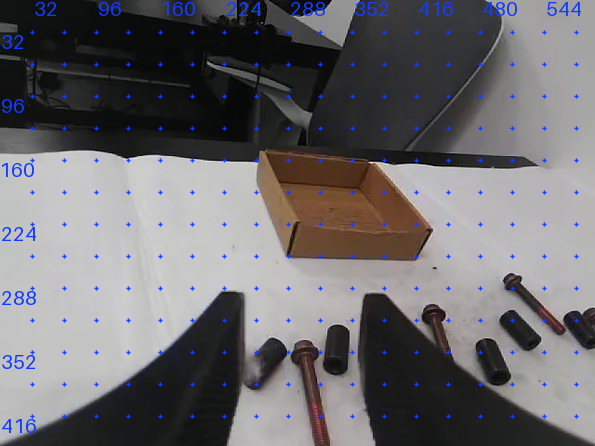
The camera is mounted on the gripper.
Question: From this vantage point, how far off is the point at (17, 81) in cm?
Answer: 168.0

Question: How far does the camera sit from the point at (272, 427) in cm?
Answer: 28.2

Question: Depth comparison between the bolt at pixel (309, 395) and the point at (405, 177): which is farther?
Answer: point at (405, 177)

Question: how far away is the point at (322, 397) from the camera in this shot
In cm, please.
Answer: 31.0

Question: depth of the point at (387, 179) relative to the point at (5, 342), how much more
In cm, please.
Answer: 26.8

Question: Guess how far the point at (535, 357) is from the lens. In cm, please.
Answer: 40.1

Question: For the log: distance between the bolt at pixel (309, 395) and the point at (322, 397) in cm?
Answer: 1.5

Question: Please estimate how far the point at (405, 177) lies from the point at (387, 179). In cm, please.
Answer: 14.0

